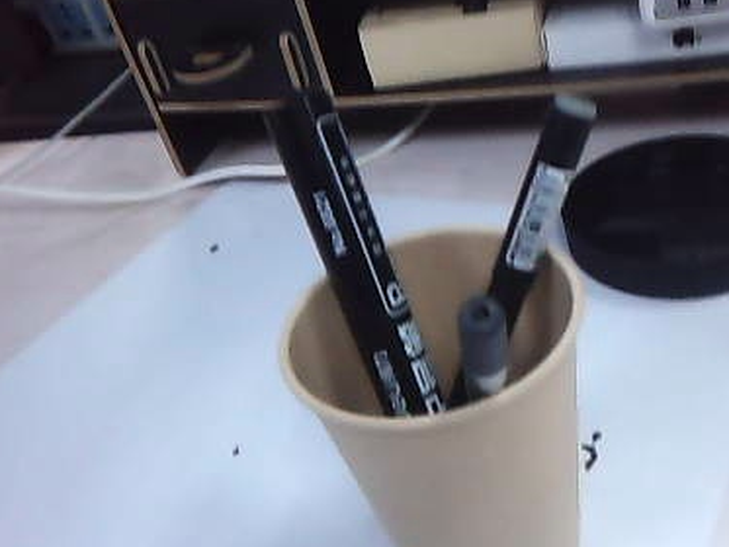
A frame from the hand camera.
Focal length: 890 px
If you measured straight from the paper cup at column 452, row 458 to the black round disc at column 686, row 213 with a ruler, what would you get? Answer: 0.22 meters
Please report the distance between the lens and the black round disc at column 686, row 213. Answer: 0.37 meters
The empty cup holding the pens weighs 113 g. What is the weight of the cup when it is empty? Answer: 113 g
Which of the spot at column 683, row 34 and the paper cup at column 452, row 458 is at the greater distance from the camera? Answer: The spot at column 683, row 34
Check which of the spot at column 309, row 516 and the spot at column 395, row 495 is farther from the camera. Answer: The spot at column 309, row 516
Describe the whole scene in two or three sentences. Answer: A tan cup with dark pens or markers in it stands on a white sheet that has a few small black marks. To its right is a flat, round black object, and a white cable runs across the table on the left. Behind them is a dark organizer with light brown edges, holding a cream-coloured box and a white object with sockets.
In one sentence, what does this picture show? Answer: A tan cup holding several dark pens or markers stands on a white surface in front of a shelf-like organizer.
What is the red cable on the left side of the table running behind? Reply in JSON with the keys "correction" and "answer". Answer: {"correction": "The cable is white, not red.", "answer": "It runs across the table behind the cup."}
